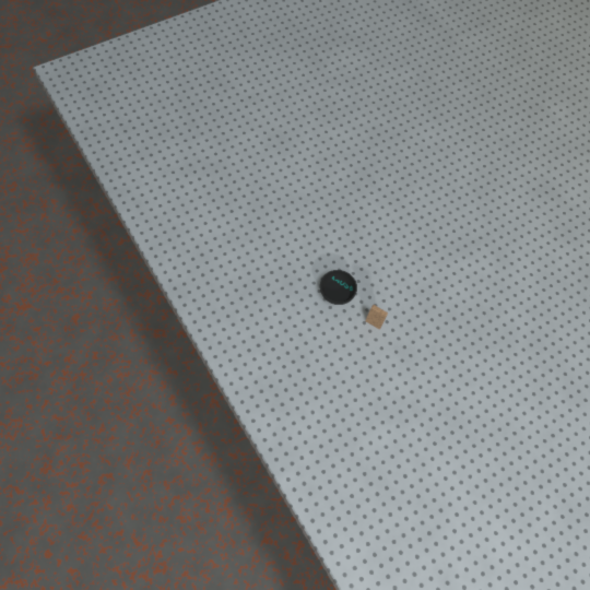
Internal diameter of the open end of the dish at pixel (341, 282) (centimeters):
5.4
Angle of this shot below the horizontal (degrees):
64
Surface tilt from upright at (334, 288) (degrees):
90
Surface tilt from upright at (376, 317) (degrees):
1
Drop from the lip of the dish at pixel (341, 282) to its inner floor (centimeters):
1.7
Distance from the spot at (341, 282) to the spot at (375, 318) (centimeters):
8.9
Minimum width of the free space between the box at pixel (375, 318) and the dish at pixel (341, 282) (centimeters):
3.4
